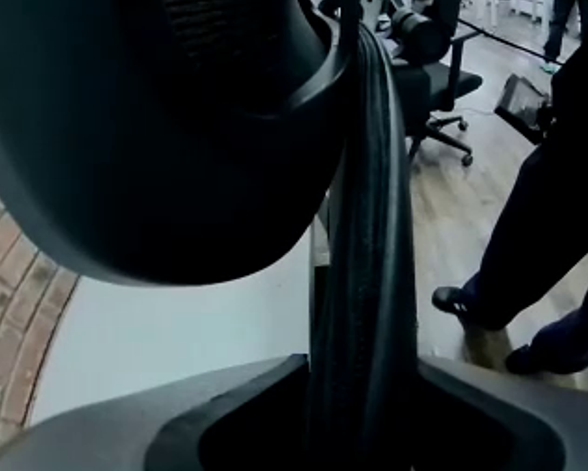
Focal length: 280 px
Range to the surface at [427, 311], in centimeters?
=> 100.6 centimeters.
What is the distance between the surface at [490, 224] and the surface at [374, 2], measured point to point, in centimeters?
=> 117.6 centimeters.
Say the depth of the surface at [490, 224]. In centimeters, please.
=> 109.7 centimeters.
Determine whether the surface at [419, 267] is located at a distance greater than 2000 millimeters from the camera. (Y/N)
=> N.
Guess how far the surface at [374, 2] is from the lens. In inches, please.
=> 11.3 inches.
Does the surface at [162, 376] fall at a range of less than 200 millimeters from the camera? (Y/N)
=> N.
